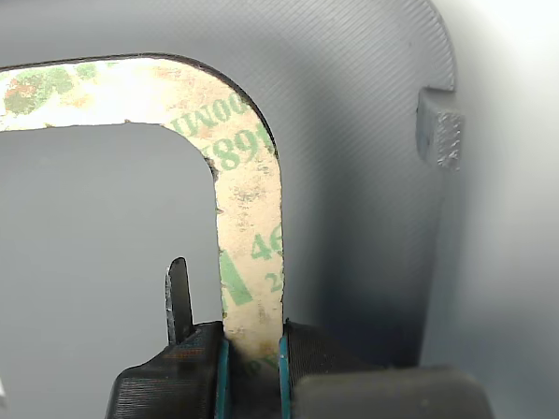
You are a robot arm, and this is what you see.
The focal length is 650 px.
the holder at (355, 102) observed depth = 147 mm
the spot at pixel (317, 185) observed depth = 157 mm
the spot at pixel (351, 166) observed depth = 154 mm
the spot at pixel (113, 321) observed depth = 184 mm
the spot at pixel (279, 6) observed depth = 137 mm
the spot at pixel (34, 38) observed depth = 146 mm
